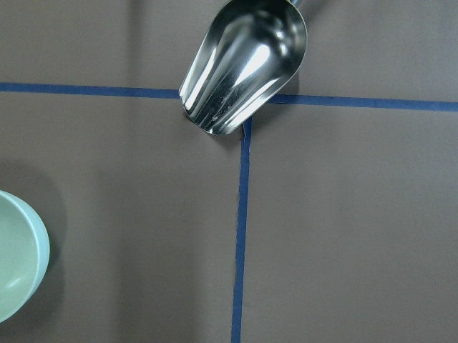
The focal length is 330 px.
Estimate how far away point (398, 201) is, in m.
0.354
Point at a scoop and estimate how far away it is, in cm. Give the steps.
Pixel: (252, 50)
Opposite edges: (203, 39), (285, 83)
Apparent size = √((285 - 203)² + (83 - 39)²) = 93 px
Actual size ≈ 9.3 cm
Depth = focal length · actual size / apparent size = 330 · 9.3 / 93 = 33.0 cm
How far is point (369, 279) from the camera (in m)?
0.353
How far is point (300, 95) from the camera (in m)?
0.359
